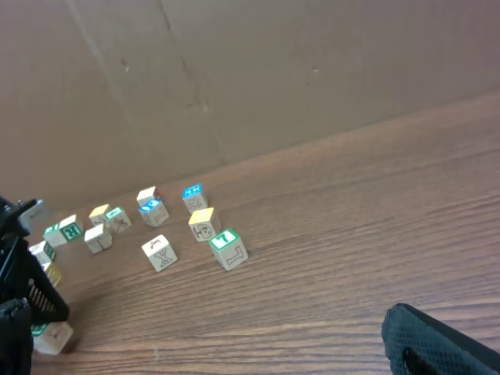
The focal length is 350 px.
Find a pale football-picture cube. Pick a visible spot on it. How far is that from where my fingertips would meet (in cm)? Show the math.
Where the fingertips would meet: pixel (217, 321), depth ≈ 9.5 cm
Pale football-picture cube: pixel (157, 248), depth ≈ 43.2 cm
Forward = object depth - fingertip depth = 43.2 - 9.5 = 33.7 cm
Right of the fingertips ≈ -7.4 cm
Down from the fingertips ≈ 3.4 cm
Straight-line distance = √(forward² + right² + down²) = √(33.7² + (-7.4)² + 3.4²) = 34.7 cm
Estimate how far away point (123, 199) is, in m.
0.701
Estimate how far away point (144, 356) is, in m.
0.332
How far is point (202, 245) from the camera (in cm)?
45.7
